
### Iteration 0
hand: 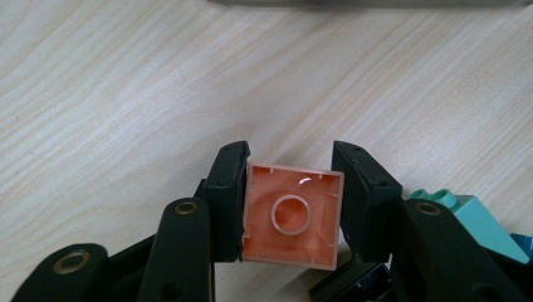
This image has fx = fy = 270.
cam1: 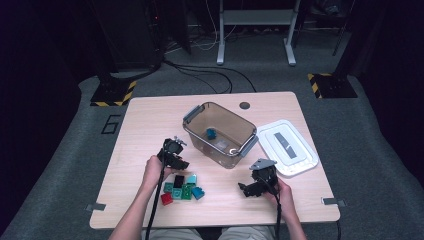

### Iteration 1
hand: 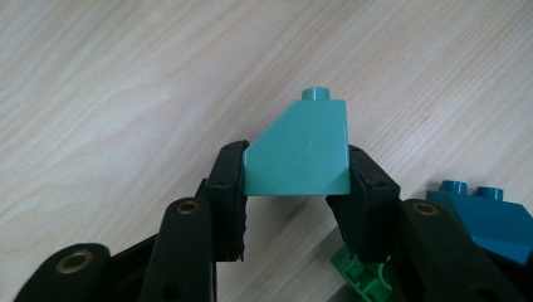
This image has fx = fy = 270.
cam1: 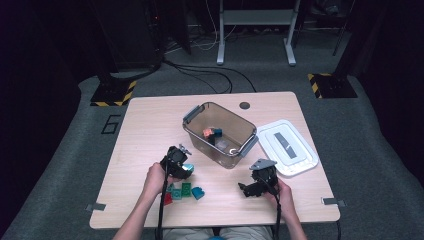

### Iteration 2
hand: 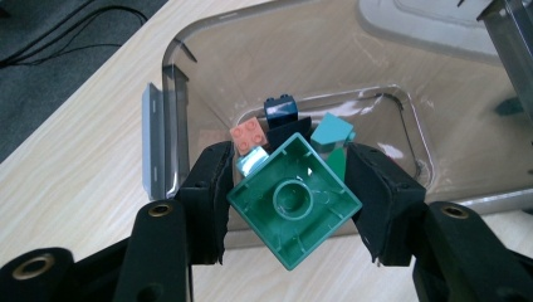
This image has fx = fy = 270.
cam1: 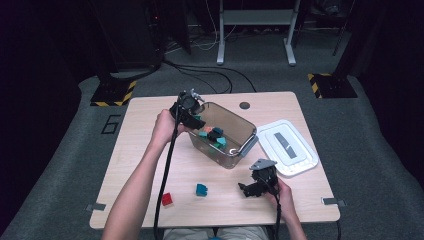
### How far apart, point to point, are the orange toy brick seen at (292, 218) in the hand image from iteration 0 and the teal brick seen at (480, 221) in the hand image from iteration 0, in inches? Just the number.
2.8

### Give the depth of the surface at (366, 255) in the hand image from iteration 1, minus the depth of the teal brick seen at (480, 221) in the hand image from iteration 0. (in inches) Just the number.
-0.9

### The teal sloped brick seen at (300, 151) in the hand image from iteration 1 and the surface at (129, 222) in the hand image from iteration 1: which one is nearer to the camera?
teal sloped brick seen at (300, 151) in the hand image from iteration 1

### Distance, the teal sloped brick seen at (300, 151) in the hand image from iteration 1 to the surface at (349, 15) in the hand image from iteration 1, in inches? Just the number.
3.7

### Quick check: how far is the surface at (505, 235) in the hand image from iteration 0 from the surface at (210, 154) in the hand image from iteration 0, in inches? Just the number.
4.9

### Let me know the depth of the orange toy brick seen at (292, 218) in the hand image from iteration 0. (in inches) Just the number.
3.5

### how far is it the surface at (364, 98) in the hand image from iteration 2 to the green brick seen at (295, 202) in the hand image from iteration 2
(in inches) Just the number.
9.5

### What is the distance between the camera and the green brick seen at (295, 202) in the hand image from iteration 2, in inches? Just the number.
3.7

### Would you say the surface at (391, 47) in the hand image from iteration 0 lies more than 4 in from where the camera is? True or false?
True

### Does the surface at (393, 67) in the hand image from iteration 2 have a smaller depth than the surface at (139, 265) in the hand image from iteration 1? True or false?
False

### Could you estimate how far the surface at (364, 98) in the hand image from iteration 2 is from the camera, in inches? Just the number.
11.8

